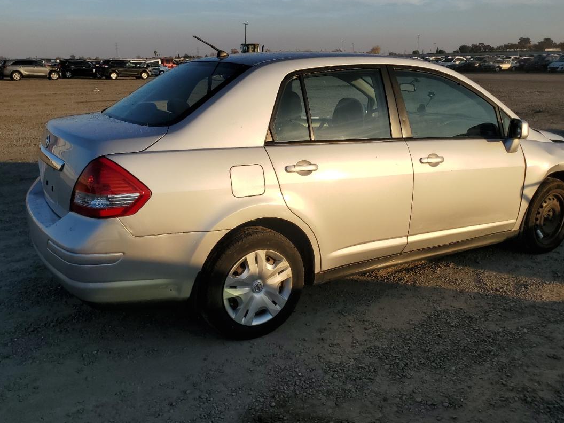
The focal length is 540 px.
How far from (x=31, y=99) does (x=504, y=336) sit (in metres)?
22.5

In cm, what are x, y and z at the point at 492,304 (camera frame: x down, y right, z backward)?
(69, 156, -401)

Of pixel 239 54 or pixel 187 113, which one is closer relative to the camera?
pixel 187 113

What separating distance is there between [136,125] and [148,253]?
0.86m

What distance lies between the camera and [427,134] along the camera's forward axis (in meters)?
4.06

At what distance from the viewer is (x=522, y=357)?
130 inches

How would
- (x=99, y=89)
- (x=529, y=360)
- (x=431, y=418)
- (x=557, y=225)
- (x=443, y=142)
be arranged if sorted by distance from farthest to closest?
(x=99, y=89) > (x=557, y=225) > (x=443, y=142) > (x=529, y=360) > (x=431, y=418)

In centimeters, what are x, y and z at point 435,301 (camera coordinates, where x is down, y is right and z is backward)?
(68, 116, -408)

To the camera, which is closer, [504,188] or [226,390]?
[226,390]

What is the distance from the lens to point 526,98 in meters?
20.3

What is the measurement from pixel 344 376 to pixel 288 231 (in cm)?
95

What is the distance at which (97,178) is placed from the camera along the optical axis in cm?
295

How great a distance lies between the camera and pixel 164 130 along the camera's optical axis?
10.4 feet

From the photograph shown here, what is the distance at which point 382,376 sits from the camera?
3126 millimetres

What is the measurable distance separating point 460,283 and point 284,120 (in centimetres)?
208

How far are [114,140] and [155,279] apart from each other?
81cm

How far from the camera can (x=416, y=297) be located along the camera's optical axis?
416 centimetres

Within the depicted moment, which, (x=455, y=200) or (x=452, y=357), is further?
(x=455, y=200)

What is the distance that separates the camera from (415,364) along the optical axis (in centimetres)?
324

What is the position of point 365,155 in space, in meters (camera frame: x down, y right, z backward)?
(-0.38, 0.56, -3.67)

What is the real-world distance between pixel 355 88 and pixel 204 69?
1.09 m

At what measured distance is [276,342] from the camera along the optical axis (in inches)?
138

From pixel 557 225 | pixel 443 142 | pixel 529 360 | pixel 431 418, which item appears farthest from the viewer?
pixel 557 225
